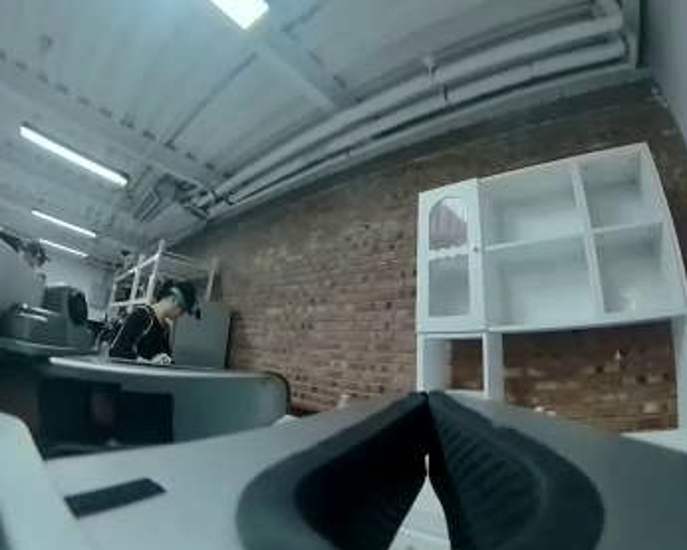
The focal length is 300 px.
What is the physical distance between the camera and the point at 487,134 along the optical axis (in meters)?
1.470

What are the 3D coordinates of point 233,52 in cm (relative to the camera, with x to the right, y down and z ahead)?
(-80.6, -141.5, 169.5)

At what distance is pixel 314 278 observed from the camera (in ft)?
7.064

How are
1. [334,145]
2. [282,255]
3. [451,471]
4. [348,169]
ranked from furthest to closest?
[282,255] → [348,169] → [334,145] → [451,471]

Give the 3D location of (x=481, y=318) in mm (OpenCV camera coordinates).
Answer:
(484, 166, 987)

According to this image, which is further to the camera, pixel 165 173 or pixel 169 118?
pixel 165 173

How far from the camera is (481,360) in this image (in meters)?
1.225

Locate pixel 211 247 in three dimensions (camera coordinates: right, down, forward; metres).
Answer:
(-1.573, -0.305, 3.576)

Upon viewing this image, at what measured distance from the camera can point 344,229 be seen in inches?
81.52

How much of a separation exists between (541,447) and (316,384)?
1.969 m

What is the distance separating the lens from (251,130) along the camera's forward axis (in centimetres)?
246.8

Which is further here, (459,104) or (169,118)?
(169,118)

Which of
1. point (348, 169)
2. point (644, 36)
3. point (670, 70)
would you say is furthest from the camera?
point (348, 169)

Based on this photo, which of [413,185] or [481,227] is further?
[413,185]

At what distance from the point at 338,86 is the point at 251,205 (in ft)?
5.571

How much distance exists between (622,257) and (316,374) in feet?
5.890

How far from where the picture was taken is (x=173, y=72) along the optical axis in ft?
6.219

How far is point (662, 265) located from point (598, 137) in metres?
0.762

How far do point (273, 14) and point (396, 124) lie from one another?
0.993m

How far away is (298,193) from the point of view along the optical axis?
2.596 metres

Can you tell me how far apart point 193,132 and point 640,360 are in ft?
11.530

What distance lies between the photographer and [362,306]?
1.796 meters

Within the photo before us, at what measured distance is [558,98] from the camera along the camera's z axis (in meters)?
1.194
